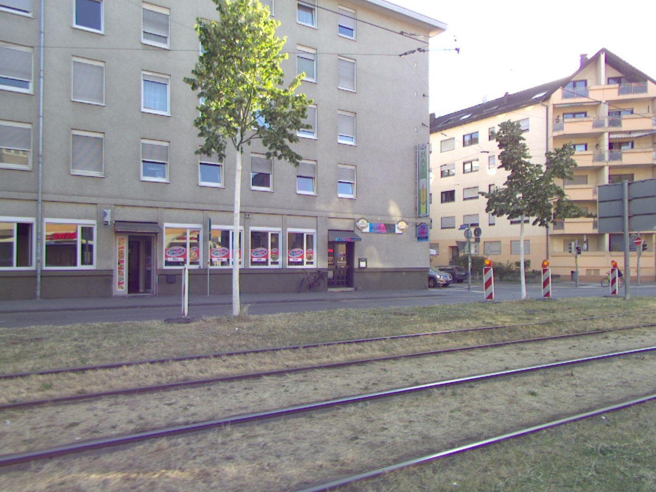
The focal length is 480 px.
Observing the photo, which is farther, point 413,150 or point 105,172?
point 413,150

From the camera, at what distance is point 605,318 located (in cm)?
1282

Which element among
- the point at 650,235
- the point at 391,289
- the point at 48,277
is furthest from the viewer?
the point at 650,235

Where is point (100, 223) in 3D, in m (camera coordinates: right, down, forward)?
(-8.86, -0.83, 18.24)

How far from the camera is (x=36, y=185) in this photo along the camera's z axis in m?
16.8

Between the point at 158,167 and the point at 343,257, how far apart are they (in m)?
10.4

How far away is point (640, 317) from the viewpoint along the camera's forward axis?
41.7ft

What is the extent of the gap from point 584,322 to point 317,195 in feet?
48.0

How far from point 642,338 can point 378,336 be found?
16.3 feet

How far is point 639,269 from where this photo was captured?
1710 inches

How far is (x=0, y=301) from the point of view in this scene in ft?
50.3

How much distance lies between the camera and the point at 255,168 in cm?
2245

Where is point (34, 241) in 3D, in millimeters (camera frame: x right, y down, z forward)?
(-10752, -152, 16938)

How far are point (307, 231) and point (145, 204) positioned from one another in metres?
8.11

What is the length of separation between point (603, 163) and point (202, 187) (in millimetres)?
36789

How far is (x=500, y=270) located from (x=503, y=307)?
3275cm

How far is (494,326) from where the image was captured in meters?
11.0

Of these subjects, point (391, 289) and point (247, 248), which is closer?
point (247, 248)

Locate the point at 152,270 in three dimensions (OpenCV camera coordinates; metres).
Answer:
(-7.32, 0.96, 19.68)

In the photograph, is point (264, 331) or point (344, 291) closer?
point (264, 331)

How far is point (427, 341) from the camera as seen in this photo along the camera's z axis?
8.97 metres

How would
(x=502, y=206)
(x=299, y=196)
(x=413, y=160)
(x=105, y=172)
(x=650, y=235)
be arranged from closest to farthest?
(x=502, y=206)
(x=105, y=172)
(x=299, y=196)
(x=413, y=160)
(x=650, y=235)

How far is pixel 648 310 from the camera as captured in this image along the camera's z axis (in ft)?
48.1
